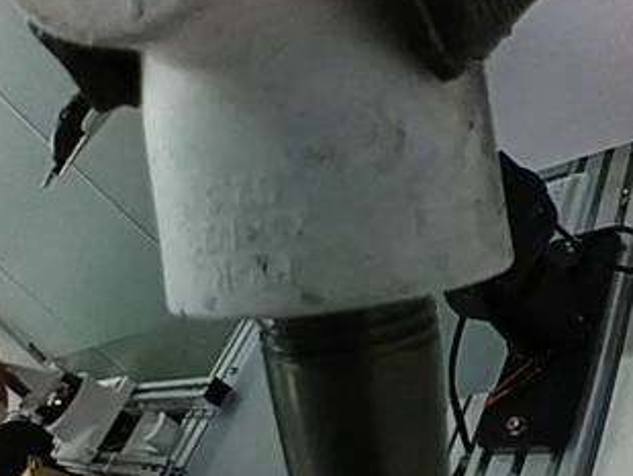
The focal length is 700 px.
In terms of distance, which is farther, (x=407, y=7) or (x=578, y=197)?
(x=578, y=197)

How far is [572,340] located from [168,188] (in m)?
0.450

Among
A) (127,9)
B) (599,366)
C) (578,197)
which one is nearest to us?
(127,9)

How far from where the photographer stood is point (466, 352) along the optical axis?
1.835 feet

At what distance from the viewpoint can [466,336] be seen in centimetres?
57.4

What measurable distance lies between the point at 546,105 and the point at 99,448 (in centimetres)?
76.7

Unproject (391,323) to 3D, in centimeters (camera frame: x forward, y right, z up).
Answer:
(6.6, 0.7, -0.8)

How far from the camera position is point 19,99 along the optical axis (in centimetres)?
165.4

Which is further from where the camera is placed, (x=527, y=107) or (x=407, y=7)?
(x=527, y=107)

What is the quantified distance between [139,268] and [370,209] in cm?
202.6

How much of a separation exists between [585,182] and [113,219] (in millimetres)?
1507

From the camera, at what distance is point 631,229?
0.509 meters

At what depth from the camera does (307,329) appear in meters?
0.066

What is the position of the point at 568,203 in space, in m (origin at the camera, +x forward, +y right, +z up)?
(0.585, 0.218, 0.032)

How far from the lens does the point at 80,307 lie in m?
2.460

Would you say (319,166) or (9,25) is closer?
(319,166)

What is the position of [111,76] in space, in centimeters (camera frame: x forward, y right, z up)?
(7.1, -2.2, 1.7)

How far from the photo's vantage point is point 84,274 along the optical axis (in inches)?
87.68

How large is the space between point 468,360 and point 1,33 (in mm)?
1396

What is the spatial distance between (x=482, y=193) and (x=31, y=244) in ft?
7.844

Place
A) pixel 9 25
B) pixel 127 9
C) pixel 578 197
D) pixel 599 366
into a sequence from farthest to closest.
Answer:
pixel 9 25 > pixel 578 197 > pixel 599 366 > pixel 127 9

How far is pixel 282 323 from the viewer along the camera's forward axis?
66 millimetres

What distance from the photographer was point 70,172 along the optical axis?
5.863 feet
